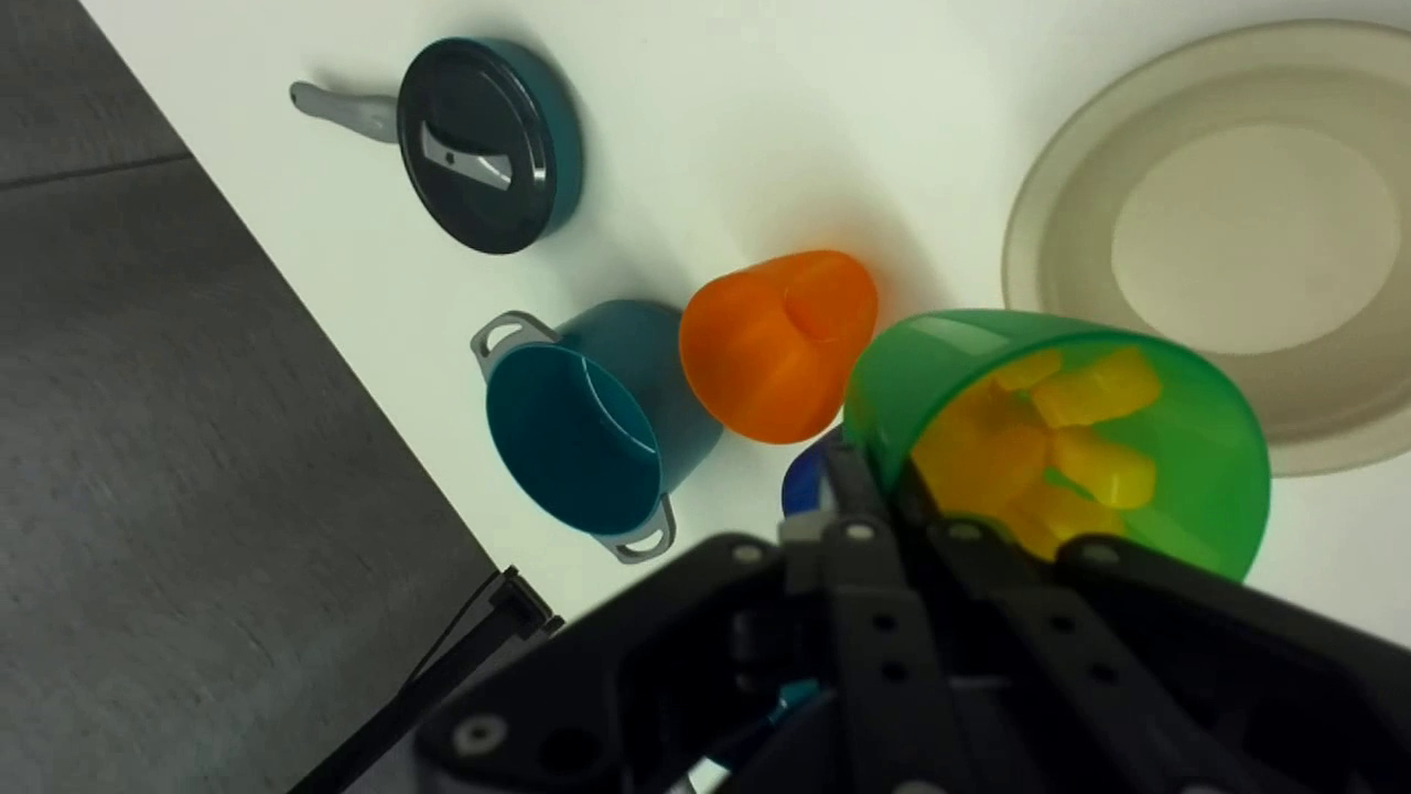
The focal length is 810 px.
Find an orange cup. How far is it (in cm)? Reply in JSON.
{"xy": [781, 318], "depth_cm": 41.0}
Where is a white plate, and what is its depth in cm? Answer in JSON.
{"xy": [1213, 222], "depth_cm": 30.3}
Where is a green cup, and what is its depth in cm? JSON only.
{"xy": [943, 349], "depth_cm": 17.0}
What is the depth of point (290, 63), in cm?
52.0
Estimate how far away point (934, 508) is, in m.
0.14
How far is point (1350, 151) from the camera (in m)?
0.27
